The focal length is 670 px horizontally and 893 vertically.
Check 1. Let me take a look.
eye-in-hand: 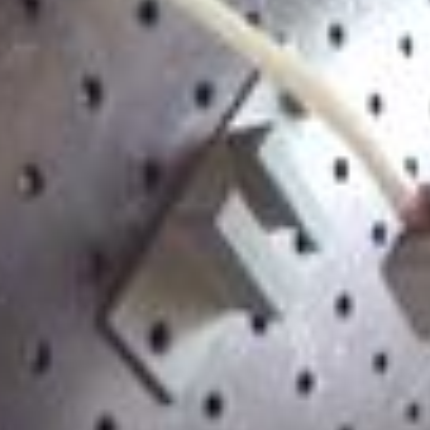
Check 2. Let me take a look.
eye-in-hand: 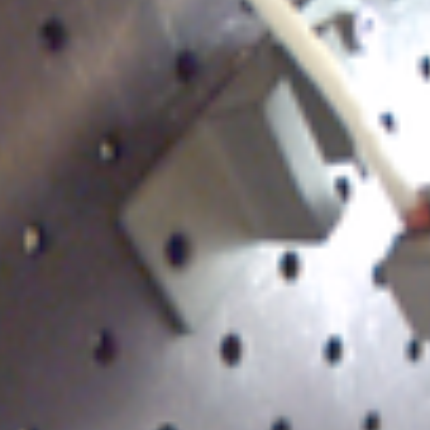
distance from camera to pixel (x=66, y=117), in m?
0.149
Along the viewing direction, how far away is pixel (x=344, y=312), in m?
0.191
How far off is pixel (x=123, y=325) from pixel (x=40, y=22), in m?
0.056
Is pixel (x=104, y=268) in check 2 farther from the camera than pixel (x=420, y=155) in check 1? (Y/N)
N
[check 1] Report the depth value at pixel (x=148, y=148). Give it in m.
0.187
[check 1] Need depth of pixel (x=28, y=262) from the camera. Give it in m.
0.169
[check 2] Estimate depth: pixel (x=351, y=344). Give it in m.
0.193
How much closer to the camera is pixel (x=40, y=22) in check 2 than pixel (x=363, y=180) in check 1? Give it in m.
0.083
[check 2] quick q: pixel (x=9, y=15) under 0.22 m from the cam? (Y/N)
Y
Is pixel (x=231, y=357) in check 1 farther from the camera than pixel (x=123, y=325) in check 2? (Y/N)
Y
